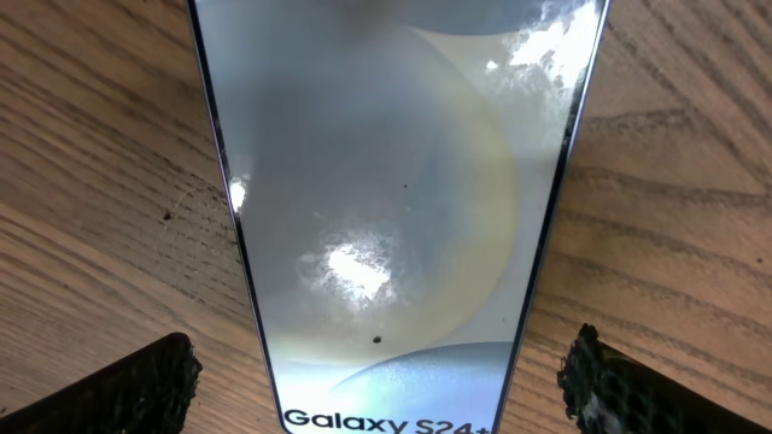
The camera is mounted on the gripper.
What two moves in the plane normal to the approach direction would put the TCP in line with the phone, in cm? Digits only. Use signs: + is right and up.

(0.3, 5.8)

How much reach is still needed along the approach axis to get level with the phone, in cm? Digits only.

1.1

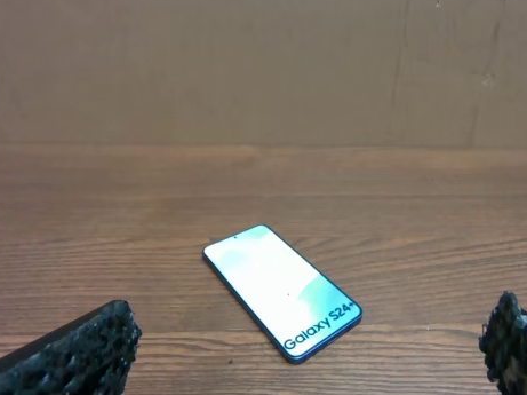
How much reach is still needed along the approach axis to get level with the phone, in cm? Digits only.

15.9

